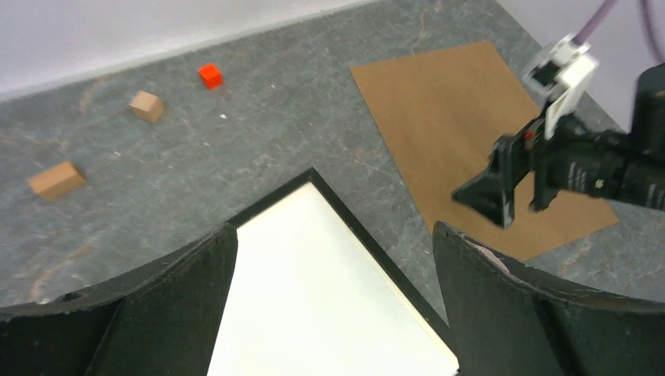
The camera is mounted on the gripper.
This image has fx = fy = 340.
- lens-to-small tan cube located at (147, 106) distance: 19.0 in
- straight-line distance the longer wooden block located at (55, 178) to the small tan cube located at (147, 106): 5.8 in
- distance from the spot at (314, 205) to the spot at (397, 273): 5.7 in
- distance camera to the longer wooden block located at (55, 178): 16.9 in
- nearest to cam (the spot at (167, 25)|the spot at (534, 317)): the spot at (534, 317)
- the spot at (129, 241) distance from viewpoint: 16.9 in
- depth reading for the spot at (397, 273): 17.5 in
